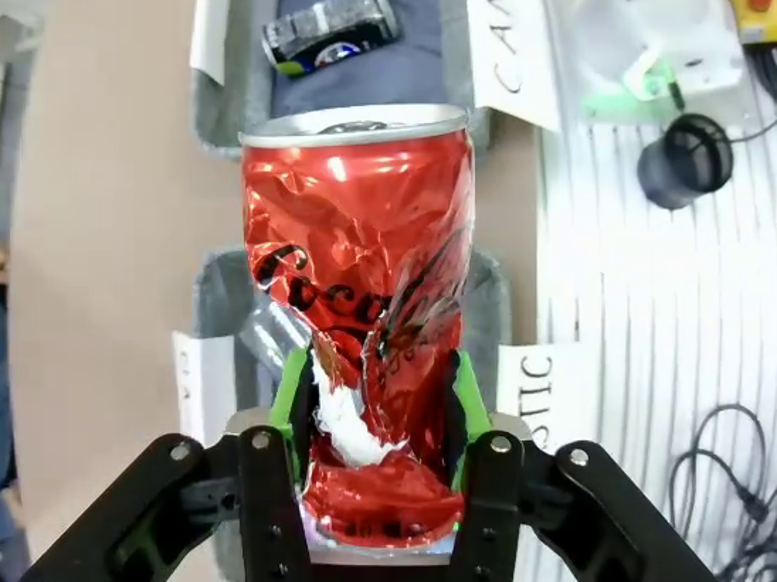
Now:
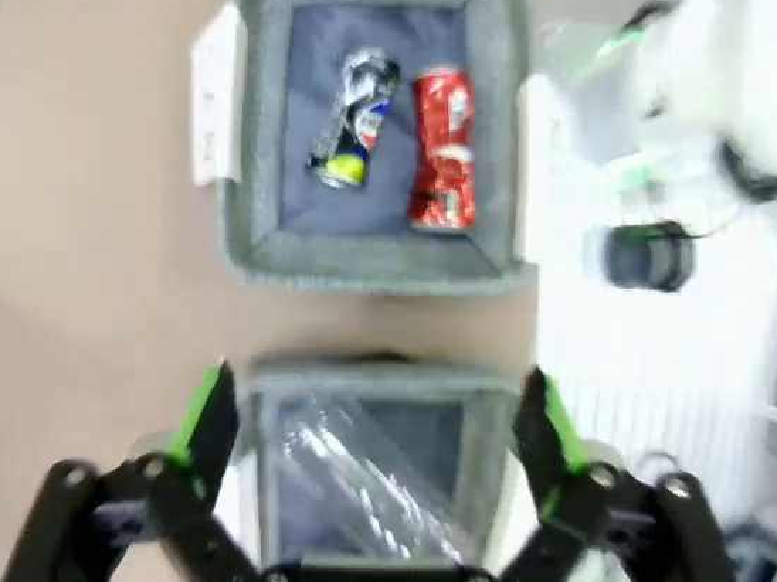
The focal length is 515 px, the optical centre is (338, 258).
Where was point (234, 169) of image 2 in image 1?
[212, 67]
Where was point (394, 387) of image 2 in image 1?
hidden
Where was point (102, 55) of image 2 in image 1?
[134, 19]
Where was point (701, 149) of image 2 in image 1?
[718, 43]
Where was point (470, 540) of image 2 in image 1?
hidden
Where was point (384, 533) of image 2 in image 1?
hidden
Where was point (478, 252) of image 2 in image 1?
hidden
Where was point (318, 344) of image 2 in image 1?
hidden
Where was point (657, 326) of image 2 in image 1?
[708, 249]
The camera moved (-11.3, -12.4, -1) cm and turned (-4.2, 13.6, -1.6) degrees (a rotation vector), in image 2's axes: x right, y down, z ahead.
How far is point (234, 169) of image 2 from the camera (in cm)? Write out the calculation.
In image 1: (212, 67)
Lens distortion: too large to triangulate
Estimated depth ≈ 35.9 cm
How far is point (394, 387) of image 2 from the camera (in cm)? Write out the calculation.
In image 1: hidden, so can't triangulate
Estimated depth ≈ 34.6 cm
